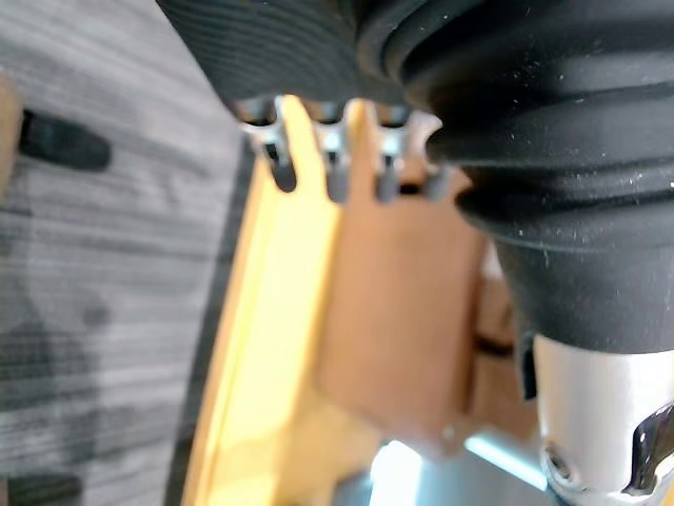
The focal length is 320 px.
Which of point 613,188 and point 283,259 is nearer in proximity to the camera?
point 613,188

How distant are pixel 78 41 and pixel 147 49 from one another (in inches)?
3.60

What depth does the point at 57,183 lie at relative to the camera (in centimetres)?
45.3

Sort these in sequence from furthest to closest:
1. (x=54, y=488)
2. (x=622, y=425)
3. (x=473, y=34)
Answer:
1. (x=54, y=488)
2. (x=622, y=425)
3. (x=473, y=34)

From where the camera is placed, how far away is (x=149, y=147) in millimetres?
526

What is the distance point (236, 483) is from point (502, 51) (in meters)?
0.622

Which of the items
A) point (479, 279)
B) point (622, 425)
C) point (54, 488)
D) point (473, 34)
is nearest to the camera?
point (473, 34)

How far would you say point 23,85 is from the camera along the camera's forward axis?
1.344 ft

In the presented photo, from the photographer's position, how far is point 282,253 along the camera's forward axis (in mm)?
498

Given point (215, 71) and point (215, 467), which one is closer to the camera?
point (215, 71)

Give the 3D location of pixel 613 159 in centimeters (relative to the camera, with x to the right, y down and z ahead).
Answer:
(5.6, -2.2, 6.8)

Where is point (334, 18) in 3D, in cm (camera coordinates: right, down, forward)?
(-0.4, -6.7, 8.8)

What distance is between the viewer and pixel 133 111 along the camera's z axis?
50.3 centimetres

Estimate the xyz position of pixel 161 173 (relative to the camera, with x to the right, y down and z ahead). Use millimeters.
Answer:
(-316, -152, 545)

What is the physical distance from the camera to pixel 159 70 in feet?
1.702

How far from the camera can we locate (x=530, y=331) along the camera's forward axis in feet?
0.383

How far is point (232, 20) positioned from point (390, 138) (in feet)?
0.291

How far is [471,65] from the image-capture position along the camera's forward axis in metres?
0.073

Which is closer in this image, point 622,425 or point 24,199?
point 622,425

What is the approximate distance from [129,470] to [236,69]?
0.743 m

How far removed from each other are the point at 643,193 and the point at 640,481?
0.373ft

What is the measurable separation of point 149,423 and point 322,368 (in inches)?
13.56

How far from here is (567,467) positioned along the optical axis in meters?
0.123
